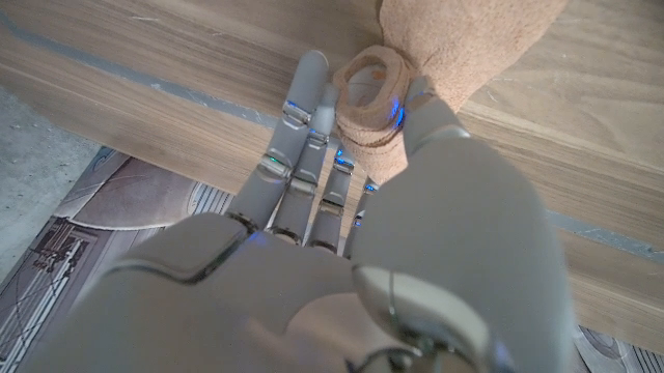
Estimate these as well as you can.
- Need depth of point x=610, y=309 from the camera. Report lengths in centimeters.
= 25.7
